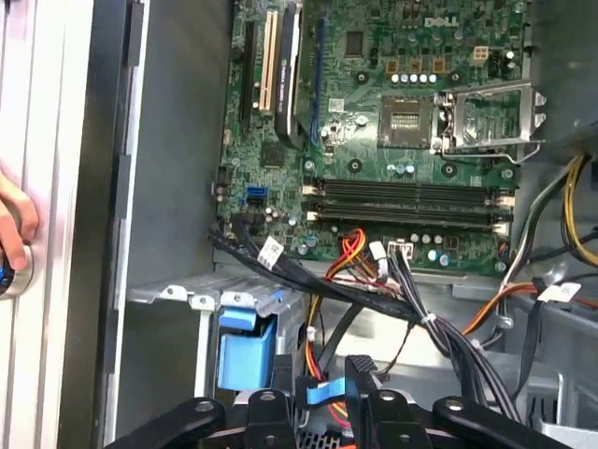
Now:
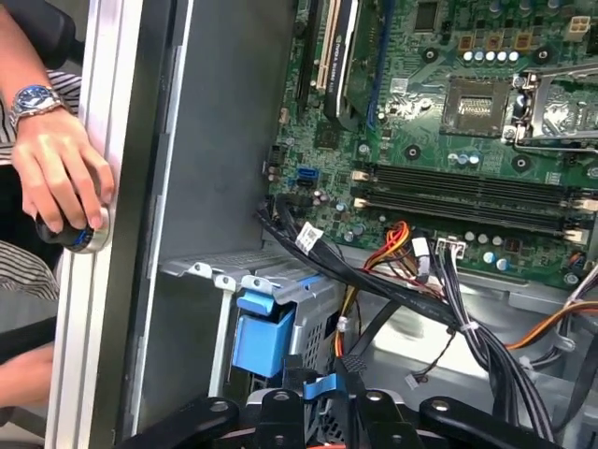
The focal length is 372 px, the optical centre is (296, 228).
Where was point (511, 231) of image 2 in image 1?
[449, 230]
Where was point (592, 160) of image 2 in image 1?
[504, 164]
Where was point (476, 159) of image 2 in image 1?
[412, 168]
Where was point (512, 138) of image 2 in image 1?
[439, 149]
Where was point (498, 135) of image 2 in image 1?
[427, 146]
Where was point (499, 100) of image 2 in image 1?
[425, 116]
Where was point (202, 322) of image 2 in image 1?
[163, 353]
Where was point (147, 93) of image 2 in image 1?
[103, 114]
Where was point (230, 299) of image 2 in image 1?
[208, 320]
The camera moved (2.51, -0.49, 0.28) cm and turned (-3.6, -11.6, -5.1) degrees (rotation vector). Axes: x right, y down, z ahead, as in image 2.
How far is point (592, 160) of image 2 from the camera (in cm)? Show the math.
Match in image 1: (504, 164)
Lens distortion: small
Corrected for the turn = (504, 164) rotated by (3.6, 11.6, 5.1) degrees = (628, 153)
Disparity in x = 628 - 592 = 36 px
Pixels from centre = 628 - 296 = 332 px
Depth = (focal length * move right - pixels from centre * move ahead) / disparity = (372 * 2.51 - 332 * 0.28) / 36 = (933.72 - 92.96) / 36 = 840.76 / 36 = 23.4 cm
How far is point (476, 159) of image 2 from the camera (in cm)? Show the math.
Match in image 1: (412, 168)
Lens distortion: small
Corrected for the turn = (412, 168) rotated by (3.6, 11.6, 5.1) degrees = (510, 152)
Disparity in x = 510 - 476 = 34 px
Pixels from centre = 510 - 296 = 214 px
Depth = (focal length * move right - pixels from centre * move ahead) / disparity = (372 * 2.51 - 214 * 0.28) / 34 = (933.72 - 59.92) / 34 = 873.8 / 34 = 25.7 cm
